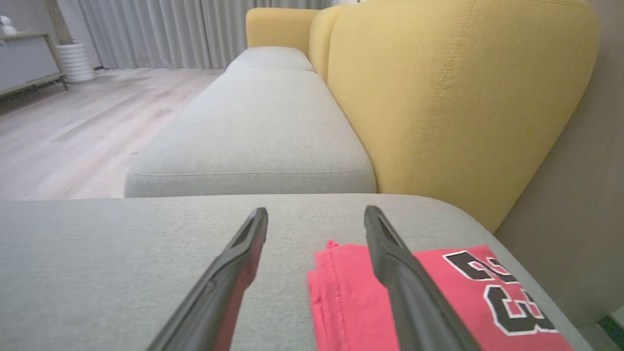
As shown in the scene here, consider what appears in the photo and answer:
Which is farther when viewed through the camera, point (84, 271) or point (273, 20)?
point (273, 20)

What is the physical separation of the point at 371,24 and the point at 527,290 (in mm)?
707

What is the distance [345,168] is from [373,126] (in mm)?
167

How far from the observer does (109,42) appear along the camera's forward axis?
2.92m

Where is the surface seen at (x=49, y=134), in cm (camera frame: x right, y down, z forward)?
(-161.6, -37.4, 140.1)

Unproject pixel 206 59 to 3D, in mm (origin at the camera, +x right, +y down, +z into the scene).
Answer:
(-1396, -1795, 3144)

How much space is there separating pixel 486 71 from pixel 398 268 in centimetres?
42.8

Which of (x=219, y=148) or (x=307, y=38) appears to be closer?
(x=219, y=148)

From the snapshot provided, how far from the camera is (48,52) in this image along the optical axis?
1.98 meters

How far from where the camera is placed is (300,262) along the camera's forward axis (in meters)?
0.26

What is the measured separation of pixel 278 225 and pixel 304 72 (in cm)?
116.6

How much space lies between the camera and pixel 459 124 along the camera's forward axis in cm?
40.6

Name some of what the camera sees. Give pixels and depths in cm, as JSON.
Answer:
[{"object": "garment", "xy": [351, 302], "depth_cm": 19.9}]

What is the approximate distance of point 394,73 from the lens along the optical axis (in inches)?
19.73

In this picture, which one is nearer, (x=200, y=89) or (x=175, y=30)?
(x=200, y=89)

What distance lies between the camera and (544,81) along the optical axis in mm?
366

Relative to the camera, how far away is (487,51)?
34.6 centimetres

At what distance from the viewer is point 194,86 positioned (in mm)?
2390
